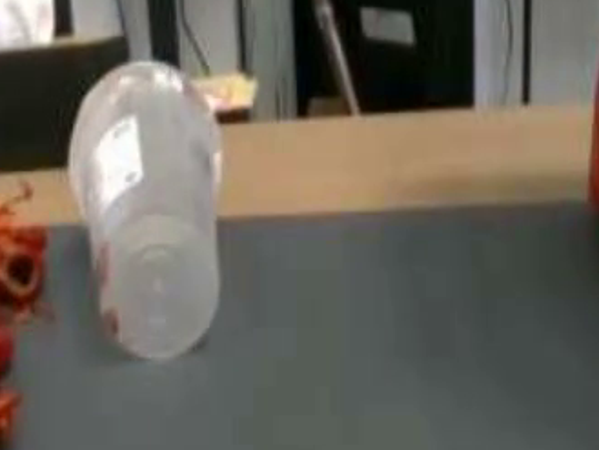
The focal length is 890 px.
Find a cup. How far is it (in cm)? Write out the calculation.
Pixel: (146, 139)
Edge pixels: (81, 211), (213, 211)
Size in the image = 213 - 81 = 132 px
Actual size ≈ 6.8 cm
Distance from the camera = focal length · actual size / size in the image = 890 · 6.8 / 132 = 45.8 cm
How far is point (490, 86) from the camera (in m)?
2.673
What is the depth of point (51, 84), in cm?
74.5
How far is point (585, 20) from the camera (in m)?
2.516
